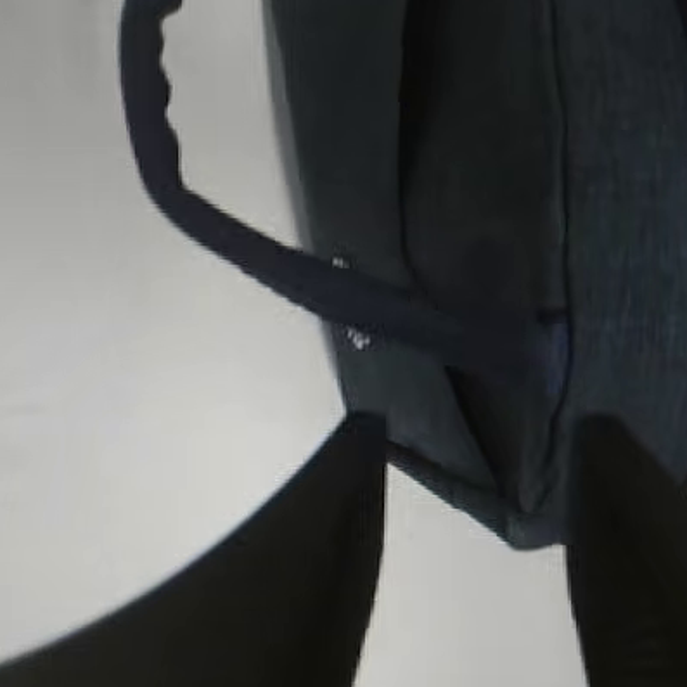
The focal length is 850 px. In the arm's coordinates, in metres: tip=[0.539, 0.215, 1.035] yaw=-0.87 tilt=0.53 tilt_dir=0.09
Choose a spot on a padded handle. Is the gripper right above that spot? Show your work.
Padded handle: pixel (348, 296)
Going straight down, the gripper lands at: (284, 373)
Error right in the picture ≈ 0.001 m
Error up in the picture ≈ 0.031 m
Picture right, in the arm's axes = (cos(yaw), sin(yaw)) = (cos(-0.87), sin(-0.87)) = (0.645, -0.764)
Picture up, in the arm's axes = (-sin(yaw), cos(yaw)) = (0.764, 0.645)
Move = error right × picture right + error up × picture up = 0.001 × (0.645, -0.764) + 0.031 × (0.764, 0.645) = (0.024, 0.019) m
Goal = tip + move = (0.539, 0.215) + (0.024, 0.019) = (0.563, 0.234) m
Distance to move = √(0.024² + 0.019²) = 0.031 m
Lined up (within 0.02 m)? 0.031 ≥ 0.02, so no
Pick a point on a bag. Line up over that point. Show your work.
Bag: pixel (532, 75)
Going straight down, the gripper lands at: (284, 373)
Error right in the picture ≈ 0.039 m
Error up in the picture ≈ 0.085 m
Picture right, in the arm's axes = (cos(yaw), sin(yaw)) = (cos(-0.87), sin(-0.87)) = (0.645, -0.764)
Picture up, in the arm's axes = (-sin(yaw), cos(yaw)) = (0.764, 0.645)
Move = error right × picture right + error up × picture up = 0.039 × (0.645, -0.764) + 0.085 × (0.764, 0.645) = (0.090, 0.025) m
Goal = tip + move = (0.539, 0.215) + (0.090, 0.025) = (0.629, 0.240) m
Distance to move = √(0.090² + 0.025²) = 0.093 m
Lined up already (within 0.02 m)? 0.093 ≥ 0.02, so no
